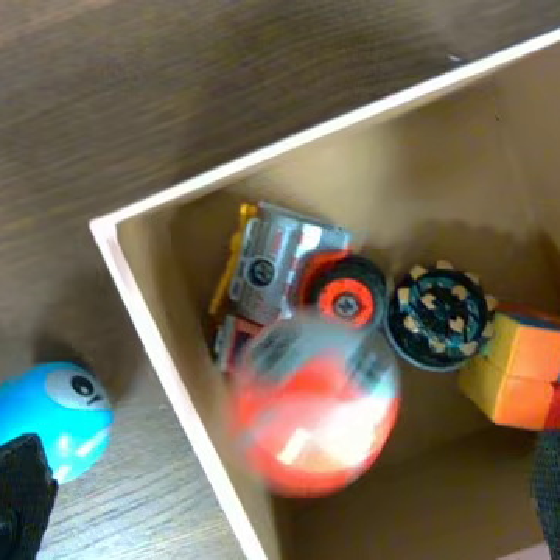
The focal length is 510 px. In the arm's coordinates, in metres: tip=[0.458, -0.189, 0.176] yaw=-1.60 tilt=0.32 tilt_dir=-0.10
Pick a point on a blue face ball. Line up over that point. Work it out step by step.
Blue face ball: pixel (52, 403)
Where the gripper would land: (288, 325)
Gap right in the image ≈ -0.110 m
Gap up in the image ≈ -0.043 m
Image right, in the arm's axes = (cos(yaw), sin(yaw)) = (cos(-1.60), sin(-1.60)) = (-0.029, -1.000)
Image up, in the arm's axes = (-sin(yaw), cos(yaw)) = (1.000, -0.029)
Move = gap right × image right + gap up × image up = -0.110 × (-0.029, -1.000) + (-0.043) × (1.000, -0.029) = (-0.040, 0.111) m
Target = tip + move = (0.458, -0.189) + (-0.040, 0.111) = (0.418, -0.078) m
Distance to move = √((-0.040)² + 0.111²) = 0.118 m
Already lined up (within 0.02 m)? 0.118 ≥ 0.02, so no
